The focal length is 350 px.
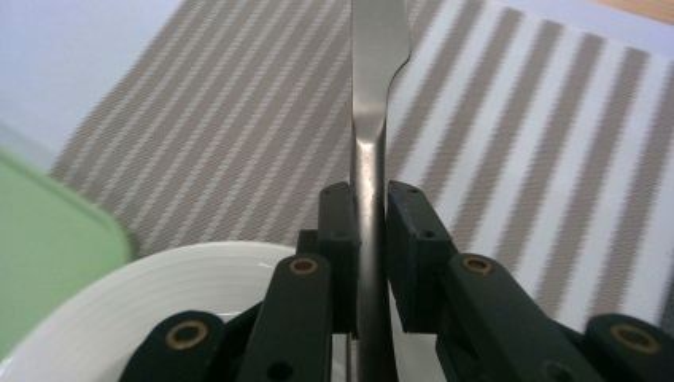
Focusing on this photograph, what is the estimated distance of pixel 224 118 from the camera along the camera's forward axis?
194 millimetres

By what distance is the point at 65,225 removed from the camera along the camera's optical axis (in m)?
0.183

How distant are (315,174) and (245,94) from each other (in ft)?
0.211

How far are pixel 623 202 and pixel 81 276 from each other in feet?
0.885

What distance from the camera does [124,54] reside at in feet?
0.699

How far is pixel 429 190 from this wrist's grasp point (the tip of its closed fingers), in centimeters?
7.1

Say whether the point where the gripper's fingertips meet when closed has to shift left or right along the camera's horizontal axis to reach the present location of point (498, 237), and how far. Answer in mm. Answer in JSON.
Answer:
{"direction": "right", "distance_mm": 68}

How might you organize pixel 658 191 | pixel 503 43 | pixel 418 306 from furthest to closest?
pixel 503 43 > pixel 658 191 > pixel 418 306

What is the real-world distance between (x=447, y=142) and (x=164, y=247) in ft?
0.507

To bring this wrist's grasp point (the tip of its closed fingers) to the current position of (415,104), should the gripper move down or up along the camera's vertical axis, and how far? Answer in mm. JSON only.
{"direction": "up", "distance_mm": 53}

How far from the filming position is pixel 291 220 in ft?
0.570

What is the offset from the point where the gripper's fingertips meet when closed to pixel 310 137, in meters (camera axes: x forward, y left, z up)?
(0.074, 0.023, 0.035)

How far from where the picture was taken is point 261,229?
17.4 cm

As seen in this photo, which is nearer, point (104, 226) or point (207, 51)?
point (104, 226)

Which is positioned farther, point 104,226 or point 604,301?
point 104,226

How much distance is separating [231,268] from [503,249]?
0.122m

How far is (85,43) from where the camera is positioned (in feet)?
0.717

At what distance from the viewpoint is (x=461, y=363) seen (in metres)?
0.065

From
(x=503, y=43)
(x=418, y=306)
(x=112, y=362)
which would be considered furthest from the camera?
(x=503, y=43)

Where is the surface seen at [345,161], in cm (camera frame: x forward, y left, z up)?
(18.0, -0.5, 1.5)

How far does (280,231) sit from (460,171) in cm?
9.5

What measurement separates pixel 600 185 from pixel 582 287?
51 millimetres

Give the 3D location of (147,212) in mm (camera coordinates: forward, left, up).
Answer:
(181, 100, -12)

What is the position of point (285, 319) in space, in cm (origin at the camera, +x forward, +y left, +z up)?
(5.6, 0.8, -2.1)

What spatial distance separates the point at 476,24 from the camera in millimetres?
198

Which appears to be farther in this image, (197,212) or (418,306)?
(197,212)

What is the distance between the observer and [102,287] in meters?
0.138
